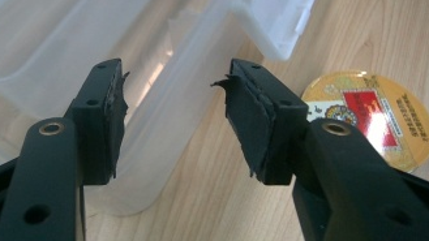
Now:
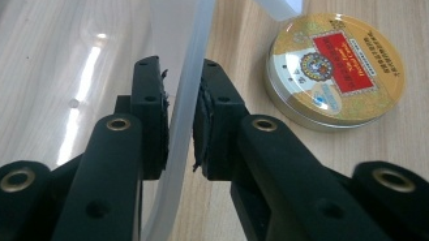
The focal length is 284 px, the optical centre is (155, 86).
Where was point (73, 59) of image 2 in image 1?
[132, 78]
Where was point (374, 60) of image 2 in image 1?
[403, 122]
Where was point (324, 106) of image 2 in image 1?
hidden
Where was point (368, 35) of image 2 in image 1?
[402, 98]
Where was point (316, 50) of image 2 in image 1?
[344, 103]
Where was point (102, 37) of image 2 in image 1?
[158, 63]
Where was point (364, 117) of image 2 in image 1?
hidden
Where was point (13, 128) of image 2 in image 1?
hidden
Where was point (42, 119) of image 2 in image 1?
hidden
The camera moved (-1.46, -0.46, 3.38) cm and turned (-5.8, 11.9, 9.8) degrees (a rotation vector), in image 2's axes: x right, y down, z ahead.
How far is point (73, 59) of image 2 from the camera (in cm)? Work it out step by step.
In image 1: (132, 78)
Lens distortion: small
Without the rotation = (132, 78) rotated by (5.8, -11.9, -9.8) degrees = (67, 58)
Disparity in x = 67 - 73 = -6 px, too small to triangulate
Estimated depth ≈ 19.7 cm
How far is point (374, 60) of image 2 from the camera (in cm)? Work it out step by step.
In image 1: (403, 122)
Lens distortion: small
Without the rotation = (403, 122) rotated by (5.8, -11.9, -9.8) degrees = (314, 58)
Disparity in x = 314 - 374 = -60 px
Pixels from centre = 314 - 155 = 159 px
Depth = (focal length × move right - pixels from centre × move ahead) / disparity = (284 × (-1.46) - 159 × 3.38) / (-60) = (-414.64 - 537.42) / (-60) = -952.06 / (-60) = 15.9 cm
